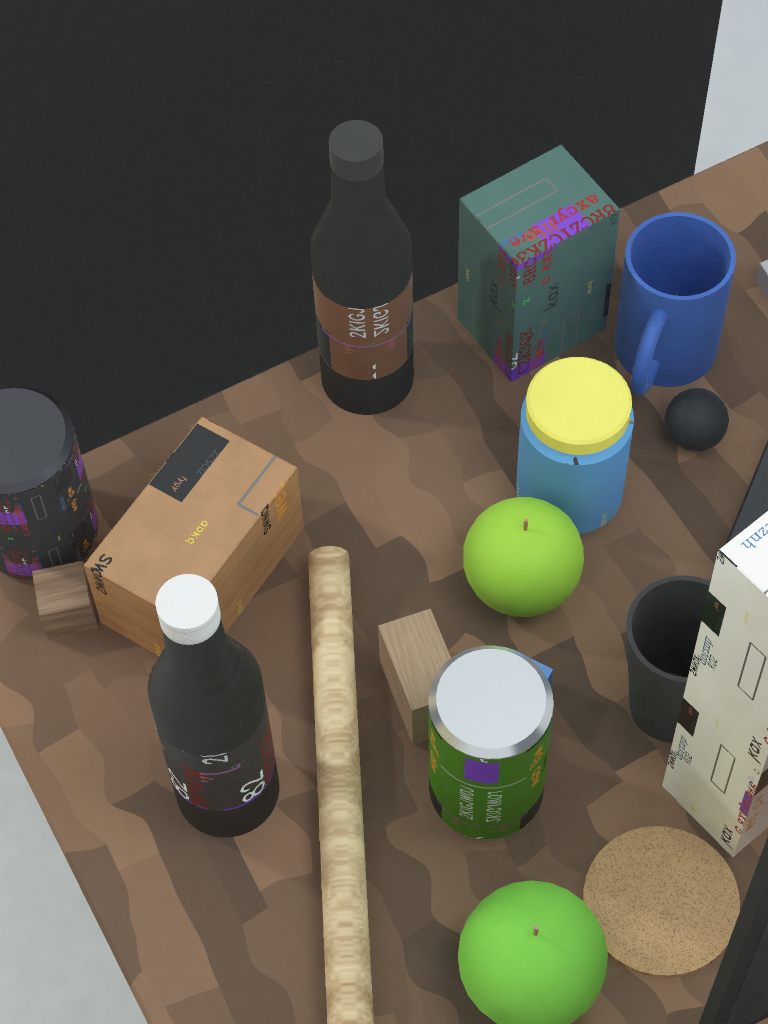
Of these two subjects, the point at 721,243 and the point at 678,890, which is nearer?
the point at 678,890

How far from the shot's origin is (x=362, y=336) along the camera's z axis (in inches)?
49.62

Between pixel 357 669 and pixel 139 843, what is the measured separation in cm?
16.5

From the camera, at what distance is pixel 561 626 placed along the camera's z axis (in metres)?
1.255

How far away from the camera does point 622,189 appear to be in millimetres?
2039

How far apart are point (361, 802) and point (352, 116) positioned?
744mm

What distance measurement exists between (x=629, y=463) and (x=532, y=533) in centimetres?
12.9

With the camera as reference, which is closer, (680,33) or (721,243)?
(721,243)

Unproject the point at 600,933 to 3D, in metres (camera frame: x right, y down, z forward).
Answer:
(0.115, 0.223, 1.103)

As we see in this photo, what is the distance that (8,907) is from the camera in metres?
1.987

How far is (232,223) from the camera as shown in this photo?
5.814 feet

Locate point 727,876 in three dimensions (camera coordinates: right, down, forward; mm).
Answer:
(193, 204, 1169)

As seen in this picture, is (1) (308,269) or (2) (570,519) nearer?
(2) (570,519)

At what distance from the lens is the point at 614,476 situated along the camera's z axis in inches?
48.75

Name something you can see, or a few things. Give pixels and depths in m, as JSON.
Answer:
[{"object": "ball", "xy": [696, 419], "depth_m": 1.285}, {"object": "block", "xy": [412, 666], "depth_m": 1.191}]

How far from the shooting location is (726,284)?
1269 millimetres

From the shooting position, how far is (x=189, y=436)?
1.242 meters

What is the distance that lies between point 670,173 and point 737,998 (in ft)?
4.001
